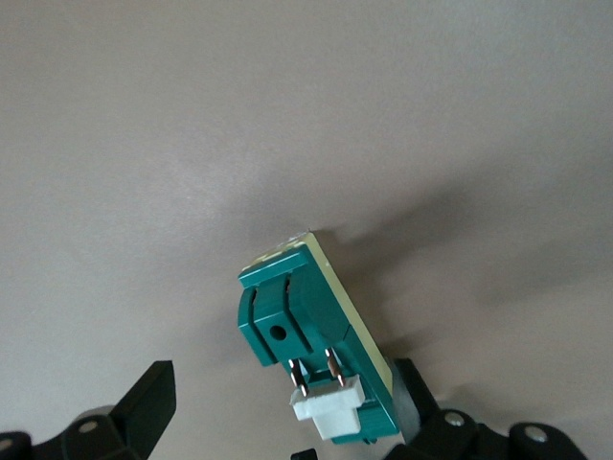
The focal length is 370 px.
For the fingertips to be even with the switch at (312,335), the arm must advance 0.01 metres.
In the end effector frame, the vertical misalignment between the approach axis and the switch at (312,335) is 0.01 metres up.
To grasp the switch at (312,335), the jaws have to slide right.
